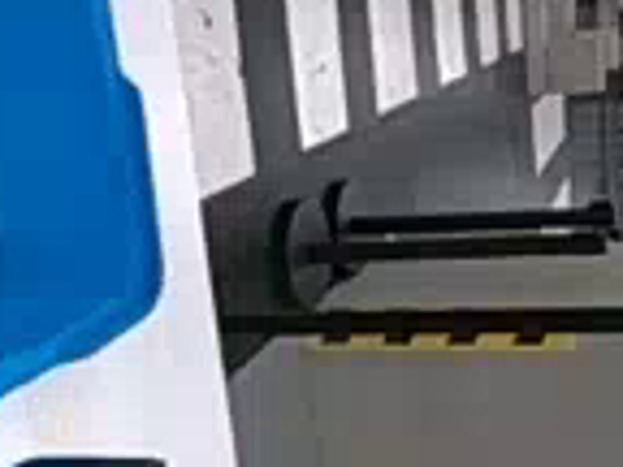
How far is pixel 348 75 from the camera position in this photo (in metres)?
3.161

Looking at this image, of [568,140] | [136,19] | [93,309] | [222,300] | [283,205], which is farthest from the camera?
[568,140]

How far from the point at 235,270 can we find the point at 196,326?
1.733 metres

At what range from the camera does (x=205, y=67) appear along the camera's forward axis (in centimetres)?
229.5

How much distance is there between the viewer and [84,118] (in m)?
0.500

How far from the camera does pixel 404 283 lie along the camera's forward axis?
294.1cm

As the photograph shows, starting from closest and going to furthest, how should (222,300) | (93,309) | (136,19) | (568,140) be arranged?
(93,309)
(136,19)
(222,300)
(568,140)

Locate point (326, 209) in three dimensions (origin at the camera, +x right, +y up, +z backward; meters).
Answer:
(0.058, 0.076, -3.006)

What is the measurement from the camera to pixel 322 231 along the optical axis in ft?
9.437

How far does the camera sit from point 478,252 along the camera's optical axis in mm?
2571

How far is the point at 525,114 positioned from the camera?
21.009ft

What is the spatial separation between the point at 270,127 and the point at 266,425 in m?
0.799

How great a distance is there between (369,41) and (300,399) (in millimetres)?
1341

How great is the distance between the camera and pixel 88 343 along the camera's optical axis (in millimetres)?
468

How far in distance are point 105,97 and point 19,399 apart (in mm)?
171

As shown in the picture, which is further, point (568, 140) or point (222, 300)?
point (568, 140)

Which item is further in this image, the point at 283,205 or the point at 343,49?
the point at 343,49

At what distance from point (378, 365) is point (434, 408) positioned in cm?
20.3

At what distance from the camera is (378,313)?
1873 mm

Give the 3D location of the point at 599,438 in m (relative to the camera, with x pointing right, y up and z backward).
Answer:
(0.799, -0.577, -2.537)

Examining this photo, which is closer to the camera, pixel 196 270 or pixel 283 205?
pixel 196 270

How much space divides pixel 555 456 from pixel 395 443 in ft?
1.538

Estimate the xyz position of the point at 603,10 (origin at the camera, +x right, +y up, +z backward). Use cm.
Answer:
(288.7, 222.6, -890.2)
